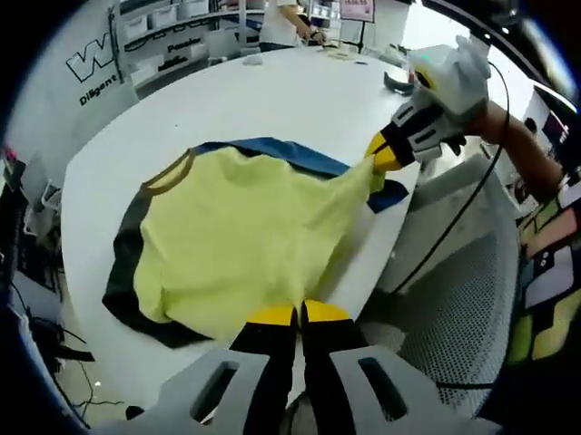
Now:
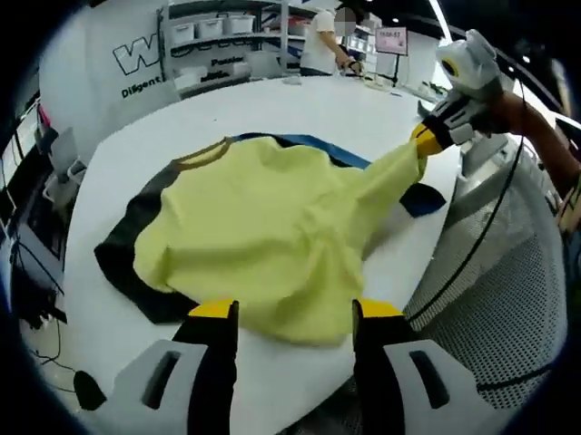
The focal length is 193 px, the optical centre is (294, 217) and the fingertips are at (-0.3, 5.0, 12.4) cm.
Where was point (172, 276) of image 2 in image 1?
[170, 309]
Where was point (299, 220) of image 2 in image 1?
[270, 245]
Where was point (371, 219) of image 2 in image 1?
[333, 238]
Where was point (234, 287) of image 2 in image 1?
[224, 315]
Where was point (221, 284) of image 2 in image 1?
[213, 312]
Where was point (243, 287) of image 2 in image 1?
[232, 314]
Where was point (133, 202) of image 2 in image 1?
[120, 243]
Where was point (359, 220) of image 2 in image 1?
[321, 241]
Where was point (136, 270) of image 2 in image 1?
[142, 311]
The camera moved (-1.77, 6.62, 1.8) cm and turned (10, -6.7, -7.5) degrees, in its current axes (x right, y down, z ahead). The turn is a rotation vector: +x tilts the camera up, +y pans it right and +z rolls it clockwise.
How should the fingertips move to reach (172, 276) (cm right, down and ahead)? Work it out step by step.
Match in image 1: (170, 309)
Lens distortion: too large to triangulate
Depth by eye ≈ 15.4 cm
Right of the camera ≈ -11.8 cm
Down from the camera ≈ 5.8 cm
Offset = (right, down, depth) - fingertips = (-11.8, 5.8, 15.4) - (-0.3, 5.0, 12.4) = (-11.5, 0.8, 3.0) cm
Between the fingers? no
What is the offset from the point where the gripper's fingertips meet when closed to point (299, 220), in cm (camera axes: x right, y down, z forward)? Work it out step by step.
Match in image 1: (270, 245)
Lens distortion: small
Corrected for the turn = (270, 245) rotated by (-10, 6.7, 7.5) degrees = (286, 278)
Disparity in y = 278 - 220 = 58 px
Pixels from centre = 278 - 217 = 61 px
Depth = (focal length * move down - pixels from centre * move ahead) / disparity = (193 * 6.62 - 61 * 1.8) / 58 = (1277.66 - 109.8) / 58 = 1167.86 / 58 = 20.1 cm
Right of the camera = (x - centre x) * depth / focal length = (299 - 294) * 20.1 / 193 = 0.5 cm
Down from the camera = (y - centre y) * depth / focal length = (220 - 217) * 20.1 / 193 = 0.3 cm
Offset = (right, down, depth) - fingertips = (0.5, 0.3, 20.1) - (-0.3, 5.0, 12.4) = (0.8, -4.7, 7.7) cm
Between the fingers? no
